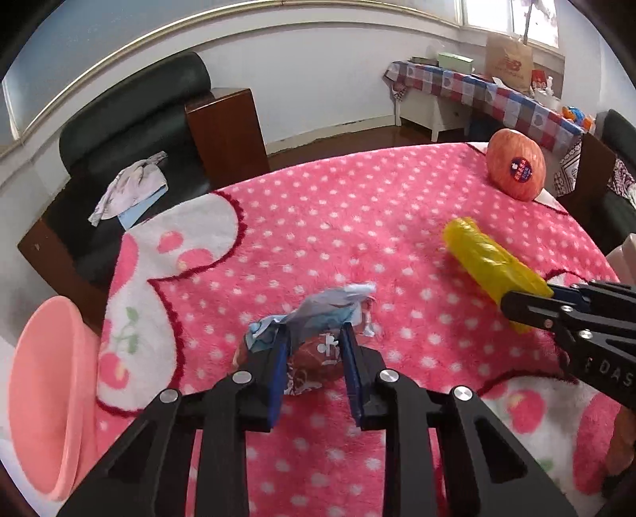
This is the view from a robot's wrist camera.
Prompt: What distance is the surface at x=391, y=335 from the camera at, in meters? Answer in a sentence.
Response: From the viewpoint of this photo, the surface at x=391, y=335 is 0.136 m away.

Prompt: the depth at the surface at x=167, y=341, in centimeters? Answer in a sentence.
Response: From where the picture was taken, the surface at x=167, y=341 is about 14.6 cm away.

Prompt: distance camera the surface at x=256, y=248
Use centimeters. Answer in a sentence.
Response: The distance from the camera to the surface at x=256, y=248 is 19.0 cm.

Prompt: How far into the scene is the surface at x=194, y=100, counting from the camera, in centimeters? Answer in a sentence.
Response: The depth of the surface at x=194, y=100 is 64.8 cm.

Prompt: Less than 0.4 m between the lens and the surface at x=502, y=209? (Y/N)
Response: Y

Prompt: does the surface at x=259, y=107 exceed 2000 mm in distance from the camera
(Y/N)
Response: N

